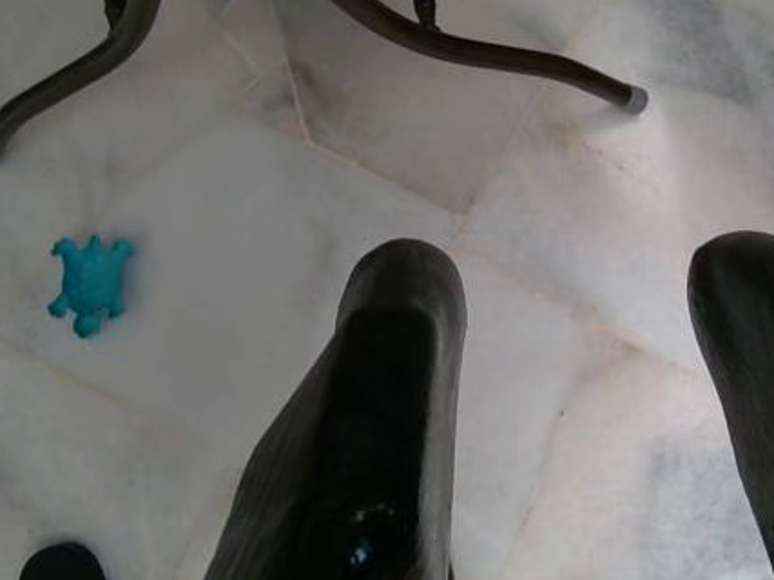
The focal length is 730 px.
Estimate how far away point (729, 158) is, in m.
0.729
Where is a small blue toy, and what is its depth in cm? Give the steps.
Pixel: (91, 281)
Edge pixels: (81, 336), (94, 237)
Size in pixels = sqrt((94 - 81)^2 + (336 - 237)^2) = 100 px
True size: about 8.9 cm
Distance = focal length * true size / size in pixels = 730 * 8.9 / 100 = 65.0 cm
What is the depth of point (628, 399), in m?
0.664
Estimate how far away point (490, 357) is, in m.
0.668
